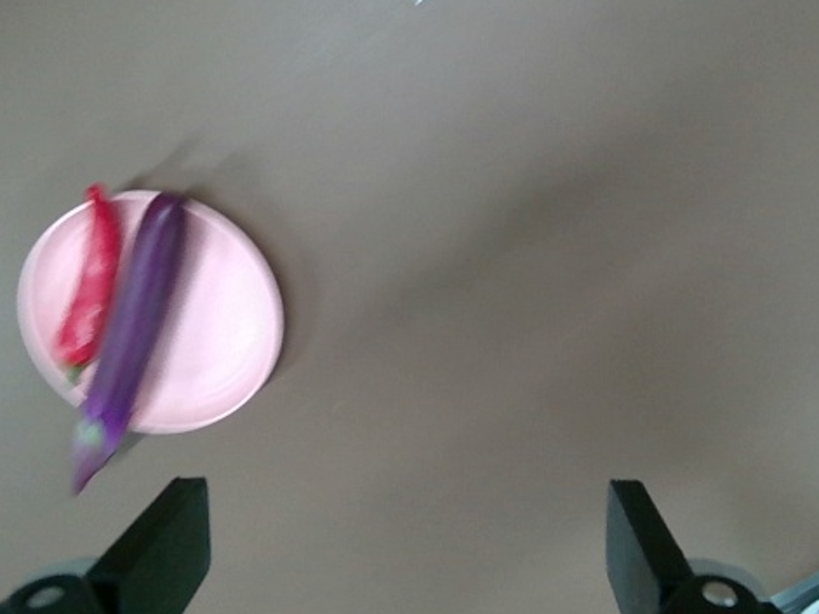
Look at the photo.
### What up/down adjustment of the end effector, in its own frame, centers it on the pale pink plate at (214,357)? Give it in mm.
down 69 mm

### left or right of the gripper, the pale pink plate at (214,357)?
left

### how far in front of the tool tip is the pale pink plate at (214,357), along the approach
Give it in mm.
384 mm

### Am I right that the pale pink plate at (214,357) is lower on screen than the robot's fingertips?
no

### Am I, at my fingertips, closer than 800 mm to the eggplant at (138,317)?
yes

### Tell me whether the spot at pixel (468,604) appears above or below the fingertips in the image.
below

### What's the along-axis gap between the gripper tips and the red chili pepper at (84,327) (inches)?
13.7 in

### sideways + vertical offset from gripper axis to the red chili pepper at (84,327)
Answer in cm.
left 27.4 cm, down 3.7 cm

